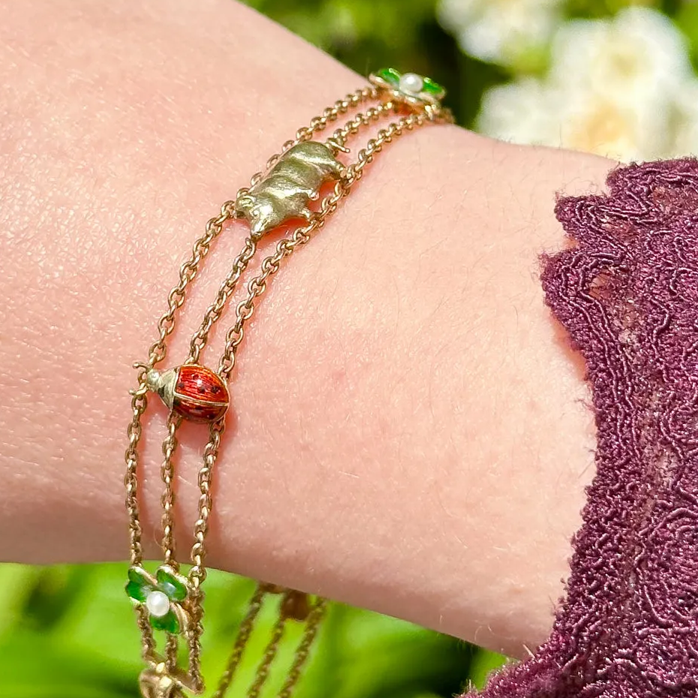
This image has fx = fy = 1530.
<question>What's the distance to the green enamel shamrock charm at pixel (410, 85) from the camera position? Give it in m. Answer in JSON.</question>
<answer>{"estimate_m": 0.170}</answer>
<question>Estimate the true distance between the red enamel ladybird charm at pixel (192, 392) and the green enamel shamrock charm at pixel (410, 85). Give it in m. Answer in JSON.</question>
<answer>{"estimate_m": 0.047}</answer>
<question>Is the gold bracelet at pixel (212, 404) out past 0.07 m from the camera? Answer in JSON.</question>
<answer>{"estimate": true}</answer>
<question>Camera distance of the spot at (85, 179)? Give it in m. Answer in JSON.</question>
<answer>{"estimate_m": 0.154}</answer>
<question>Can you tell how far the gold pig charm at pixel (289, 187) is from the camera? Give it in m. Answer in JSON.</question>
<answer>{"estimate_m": 0.152}</answer>
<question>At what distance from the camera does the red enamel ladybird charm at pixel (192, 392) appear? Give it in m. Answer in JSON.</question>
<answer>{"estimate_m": 0.144}</answer>
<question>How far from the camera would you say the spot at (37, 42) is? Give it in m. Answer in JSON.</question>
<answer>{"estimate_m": 0.160}</answer>
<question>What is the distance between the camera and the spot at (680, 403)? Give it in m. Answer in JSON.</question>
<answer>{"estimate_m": 0.136}</answer>
